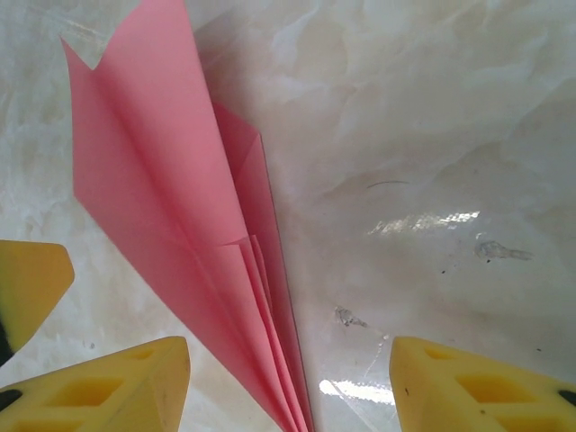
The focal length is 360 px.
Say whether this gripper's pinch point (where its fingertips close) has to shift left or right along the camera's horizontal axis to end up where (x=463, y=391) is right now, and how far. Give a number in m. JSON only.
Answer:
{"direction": "right", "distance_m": 0.031}

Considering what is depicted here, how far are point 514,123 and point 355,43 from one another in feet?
0.19

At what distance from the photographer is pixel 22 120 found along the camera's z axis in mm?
258

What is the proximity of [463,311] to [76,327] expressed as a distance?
0.23m

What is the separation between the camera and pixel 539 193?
3.79 inches

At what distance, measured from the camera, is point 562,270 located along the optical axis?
0.09 metres

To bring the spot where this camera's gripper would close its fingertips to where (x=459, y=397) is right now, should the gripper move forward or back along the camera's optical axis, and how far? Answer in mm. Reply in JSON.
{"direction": "back", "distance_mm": 32}

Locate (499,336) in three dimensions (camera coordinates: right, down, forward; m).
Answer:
(0.062, 0.034, 0.103)

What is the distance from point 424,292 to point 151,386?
8.4 cm

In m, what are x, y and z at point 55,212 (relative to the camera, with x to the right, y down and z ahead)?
(-0.158, -0.005, 0.237)

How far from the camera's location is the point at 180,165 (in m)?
0.16

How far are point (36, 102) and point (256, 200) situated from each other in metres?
0.20

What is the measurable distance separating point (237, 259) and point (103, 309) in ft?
0.37

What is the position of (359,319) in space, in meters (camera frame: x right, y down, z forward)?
(0.025, 0.035, 0.125)

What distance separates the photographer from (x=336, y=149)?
0.419 ft

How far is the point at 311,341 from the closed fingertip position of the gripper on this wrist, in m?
0.04

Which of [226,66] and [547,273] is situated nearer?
[547,273]

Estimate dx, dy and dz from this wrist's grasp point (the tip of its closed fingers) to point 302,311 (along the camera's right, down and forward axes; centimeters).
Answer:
(0.5, 0.0, 4.4)

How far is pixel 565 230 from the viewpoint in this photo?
94 mm

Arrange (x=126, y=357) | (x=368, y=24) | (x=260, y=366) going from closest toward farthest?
1. (x=126, y=357)
2. (x=368, y=24)
3. (x=260, y=366)

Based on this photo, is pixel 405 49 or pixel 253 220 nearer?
pixel 405 49

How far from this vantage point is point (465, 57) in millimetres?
105

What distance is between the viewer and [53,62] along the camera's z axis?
0.23 meters

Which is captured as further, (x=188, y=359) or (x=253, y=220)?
(x=253, y=220)

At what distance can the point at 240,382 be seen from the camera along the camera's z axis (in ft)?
0.48

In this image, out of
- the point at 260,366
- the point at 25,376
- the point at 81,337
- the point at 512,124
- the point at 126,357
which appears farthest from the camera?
the point at 25,376

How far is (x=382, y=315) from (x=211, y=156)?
0.09 m
